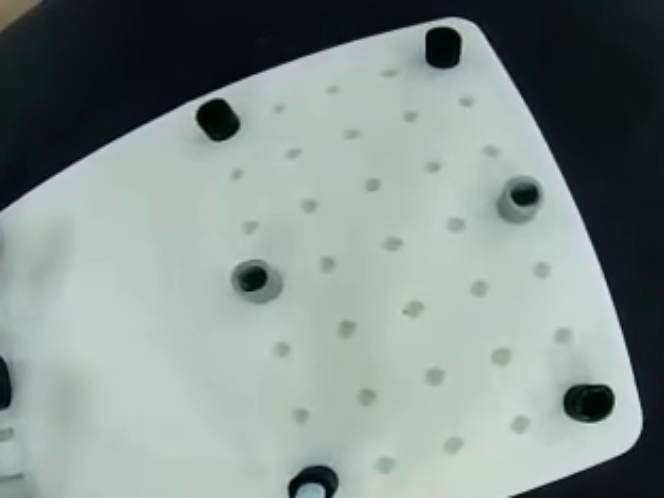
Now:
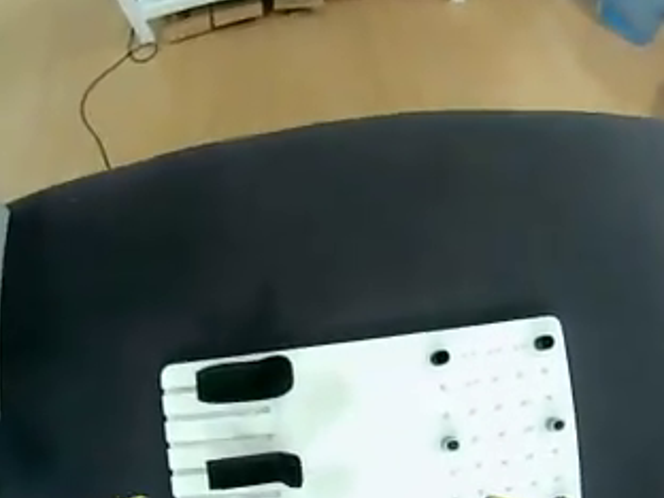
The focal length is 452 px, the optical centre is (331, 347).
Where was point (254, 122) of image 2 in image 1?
hidden
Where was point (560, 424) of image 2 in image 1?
[531, 196]
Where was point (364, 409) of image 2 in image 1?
[105, 253]
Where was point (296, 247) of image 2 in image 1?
[53, 76]
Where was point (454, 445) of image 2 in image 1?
[262, 281]
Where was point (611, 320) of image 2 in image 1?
[589, 29]
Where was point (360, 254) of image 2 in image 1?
[124, 45]
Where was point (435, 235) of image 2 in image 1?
out of view
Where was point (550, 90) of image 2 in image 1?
out of view
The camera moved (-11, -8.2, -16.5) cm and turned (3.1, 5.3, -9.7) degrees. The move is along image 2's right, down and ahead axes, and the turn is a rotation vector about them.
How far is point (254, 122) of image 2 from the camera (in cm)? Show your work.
Same point in image 1: hidden, so can't triangulate
Estimated depth: about 118.2 cm
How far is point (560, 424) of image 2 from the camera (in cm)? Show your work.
Same point in image 1: (531, 196)
Lens distortion: too large to triangulate
Estimated depth: about 28.8 cm
